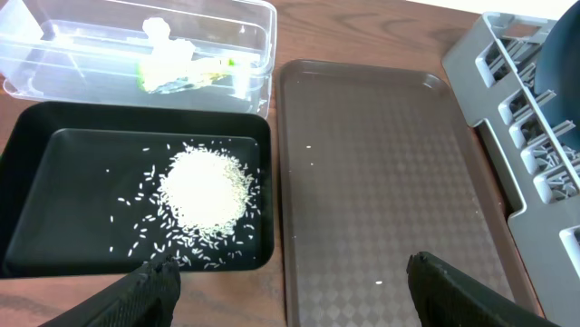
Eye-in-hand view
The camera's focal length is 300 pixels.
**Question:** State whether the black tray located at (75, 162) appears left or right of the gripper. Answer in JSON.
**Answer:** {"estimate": "left"}

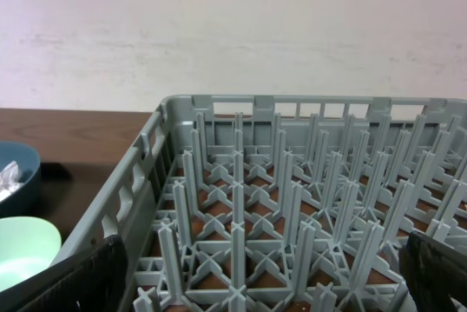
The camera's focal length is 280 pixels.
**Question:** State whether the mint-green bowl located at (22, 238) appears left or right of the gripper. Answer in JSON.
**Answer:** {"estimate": "left"}

